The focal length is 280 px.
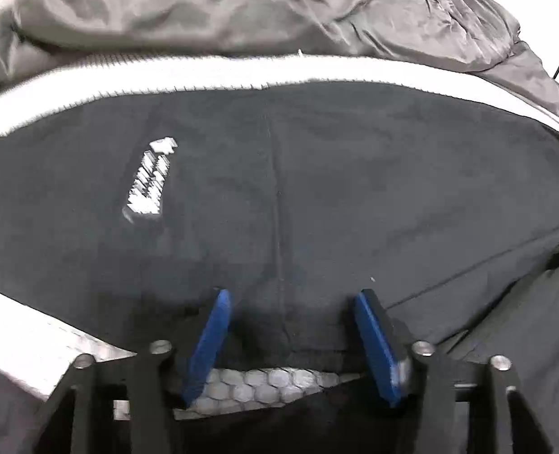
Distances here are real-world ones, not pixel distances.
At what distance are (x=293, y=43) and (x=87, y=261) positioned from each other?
339 mm

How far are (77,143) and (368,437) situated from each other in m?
0.28

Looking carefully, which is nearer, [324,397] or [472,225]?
[324,397]

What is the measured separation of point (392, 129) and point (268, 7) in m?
0.24

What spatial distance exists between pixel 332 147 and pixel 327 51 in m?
0.22

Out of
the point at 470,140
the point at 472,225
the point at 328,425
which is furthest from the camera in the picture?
the point at 470,140

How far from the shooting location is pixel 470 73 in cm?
39.5

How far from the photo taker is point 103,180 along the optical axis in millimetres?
163

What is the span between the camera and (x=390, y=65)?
0.34 m

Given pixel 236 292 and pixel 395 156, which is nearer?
pixel 236 292

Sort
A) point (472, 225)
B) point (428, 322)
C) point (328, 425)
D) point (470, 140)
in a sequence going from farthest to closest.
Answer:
point (470, 140), point (472, 225), point (428, 322), point (328, 425)

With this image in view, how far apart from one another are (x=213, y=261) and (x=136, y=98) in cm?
19.2

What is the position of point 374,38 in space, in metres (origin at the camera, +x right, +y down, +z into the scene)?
(0.134, -0.273, 0.319)

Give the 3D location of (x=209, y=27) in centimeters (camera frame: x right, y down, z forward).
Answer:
(-9.6, -26.2, 29.0)

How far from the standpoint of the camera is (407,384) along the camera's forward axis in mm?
64

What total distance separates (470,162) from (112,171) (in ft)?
0.97

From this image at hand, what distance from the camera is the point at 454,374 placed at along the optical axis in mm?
62

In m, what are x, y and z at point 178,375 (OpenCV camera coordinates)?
(-0.029, 0.042, 0.067)

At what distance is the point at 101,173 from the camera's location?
0.547 ft

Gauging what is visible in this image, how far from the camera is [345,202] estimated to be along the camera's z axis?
0.17 m

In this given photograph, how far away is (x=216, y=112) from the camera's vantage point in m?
0.21

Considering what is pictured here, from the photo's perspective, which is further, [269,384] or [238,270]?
[238,270]

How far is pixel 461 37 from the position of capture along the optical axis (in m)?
0.33
